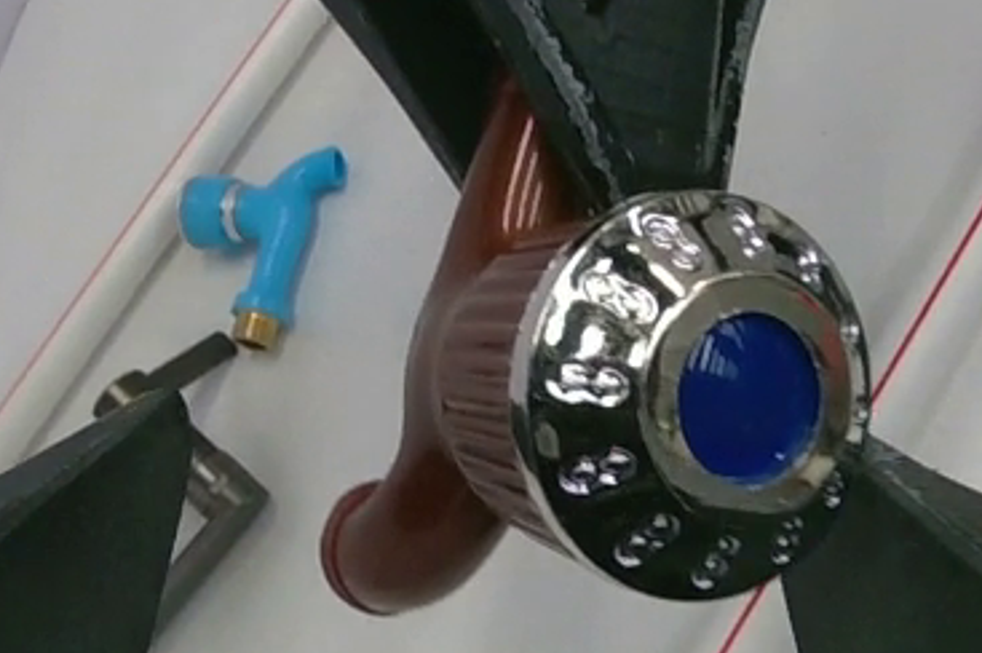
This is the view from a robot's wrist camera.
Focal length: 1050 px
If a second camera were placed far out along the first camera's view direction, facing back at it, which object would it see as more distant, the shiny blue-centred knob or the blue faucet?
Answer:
the shiny blue-centred knob
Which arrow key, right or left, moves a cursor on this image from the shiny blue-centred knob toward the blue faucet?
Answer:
left
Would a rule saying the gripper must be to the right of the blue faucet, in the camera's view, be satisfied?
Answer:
yes
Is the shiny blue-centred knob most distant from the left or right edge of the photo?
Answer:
left
